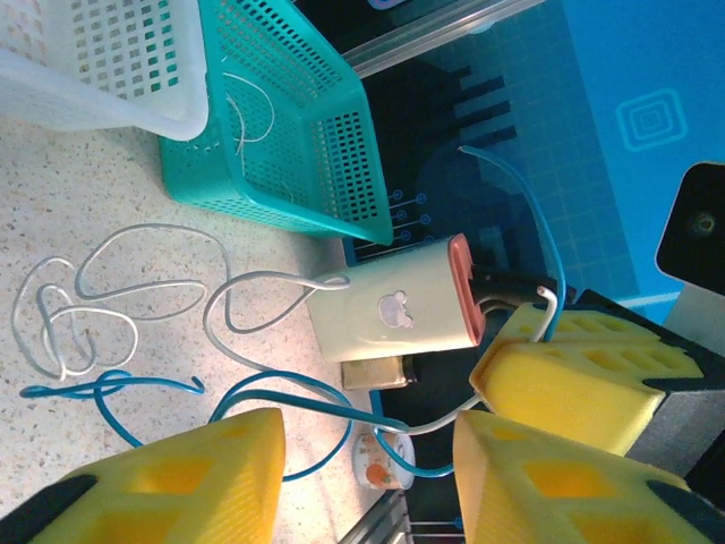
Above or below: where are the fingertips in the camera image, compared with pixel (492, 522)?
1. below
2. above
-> 2
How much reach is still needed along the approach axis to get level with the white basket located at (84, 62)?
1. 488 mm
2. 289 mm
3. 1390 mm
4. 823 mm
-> 2
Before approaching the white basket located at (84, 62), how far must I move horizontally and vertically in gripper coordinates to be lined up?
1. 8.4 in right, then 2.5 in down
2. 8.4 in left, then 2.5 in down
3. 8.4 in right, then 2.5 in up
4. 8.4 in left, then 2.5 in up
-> 4
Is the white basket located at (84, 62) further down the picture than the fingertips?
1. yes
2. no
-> 2
